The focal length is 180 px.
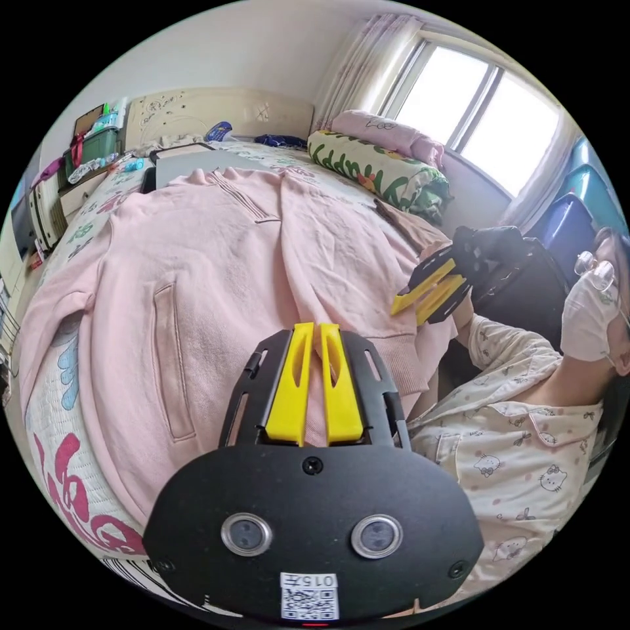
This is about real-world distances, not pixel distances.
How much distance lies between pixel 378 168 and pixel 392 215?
0.646 metres

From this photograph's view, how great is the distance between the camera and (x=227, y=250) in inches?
12.48

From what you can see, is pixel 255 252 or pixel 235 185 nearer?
pixel 255 252

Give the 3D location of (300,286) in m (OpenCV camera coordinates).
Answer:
(-0.029, -0.060, 0.304)

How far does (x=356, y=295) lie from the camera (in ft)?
1.142

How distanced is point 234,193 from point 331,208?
328mm

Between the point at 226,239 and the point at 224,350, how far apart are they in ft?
0.820

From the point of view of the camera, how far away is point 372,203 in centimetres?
96.1

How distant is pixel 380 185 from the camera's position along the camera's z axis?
112.1 cm

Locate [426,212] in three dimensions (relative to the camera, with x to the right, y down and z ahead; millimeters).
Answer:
(895, -907, 1208)

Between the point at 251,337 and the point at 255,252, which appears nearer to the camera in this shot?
the point at 251,337

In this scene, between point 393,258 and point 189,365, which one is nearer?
point 189,365

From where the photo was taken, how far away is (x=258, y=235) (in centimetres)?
36.4

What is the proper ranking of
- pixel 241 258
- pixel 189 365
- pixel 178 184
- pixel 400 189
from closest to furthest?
1. pixel 189 365
2. pixel 241 258
3. pixel 178 184
4. pixel 400 189

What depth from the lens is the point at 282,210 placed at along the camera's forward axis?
459mm

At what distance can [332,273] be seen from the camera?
0.363m

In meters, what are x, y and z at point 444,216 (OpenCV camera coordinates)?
(1.352, -1.122, 1.499)

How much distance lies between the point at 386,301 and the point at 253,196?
517 mm

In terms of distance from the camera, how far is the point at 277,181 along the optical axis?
1.970ft

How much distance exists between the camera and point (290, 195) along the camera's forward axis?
566 millimetres

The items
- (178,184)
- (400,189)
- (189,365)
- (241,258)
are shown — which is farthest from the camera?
(400,189)

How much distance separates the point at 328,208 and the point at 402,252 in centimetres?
29.7

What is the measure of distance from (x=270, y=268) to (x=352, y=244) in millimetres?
231
